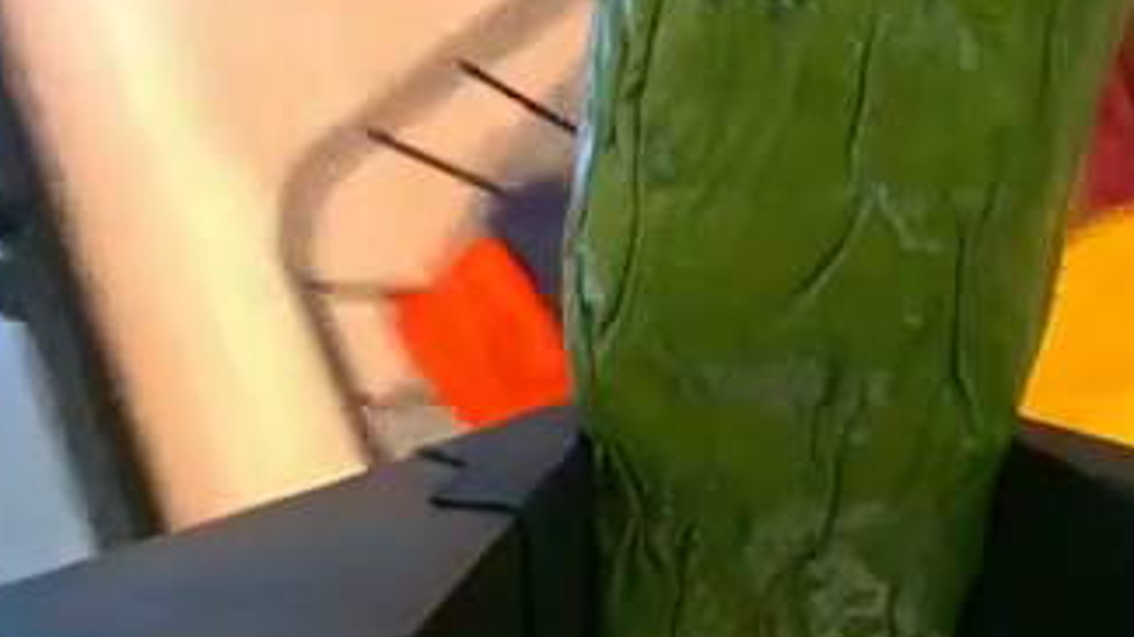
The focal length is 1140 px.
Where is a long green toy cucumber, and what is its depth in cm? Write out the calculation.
Location: (869, 218)
Opposite edges: (579, 155), (1050, 292)
Size in the image = sqrt((1050 - 579)**2 + (292 - 155)**2) = 491 px
Actual size ~ 3.5 cm
Distance from the camera = focal length * actual size / size in the image = 1140 * 3.5 / 491 = 8.1 cm
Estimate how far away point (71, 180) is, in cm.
47.3
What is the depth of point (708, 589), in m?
0.088
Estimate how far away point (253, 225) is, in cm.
43.3
